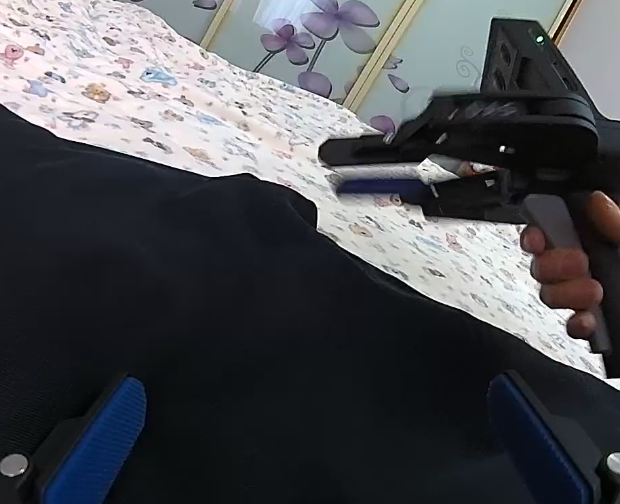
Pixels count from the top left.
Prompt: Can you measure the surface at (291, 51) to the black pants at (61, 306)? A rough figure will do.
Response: Roughly 217 centimetres

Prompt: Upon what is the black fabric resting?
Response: It is resting on a pale cloth with a small colourful print.

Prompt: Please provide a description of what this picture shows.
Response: A large piece of black fabric lies on a bed-like surface covered in a pale patterned cloth, while a hand holds a black gripper device on the right and blue-padded gripper jaws appear at the lower corners.

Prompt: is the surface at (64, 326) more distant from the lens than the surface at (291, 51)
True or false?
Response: False

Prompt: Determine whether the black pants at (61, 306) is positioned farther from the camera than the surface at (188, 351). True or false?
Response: False

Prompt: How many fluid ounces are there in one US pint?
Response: 16 US fluid ounces

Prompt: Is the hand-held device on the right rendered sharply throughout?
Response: No, parts of it appear blurred, particularly around its jaws.

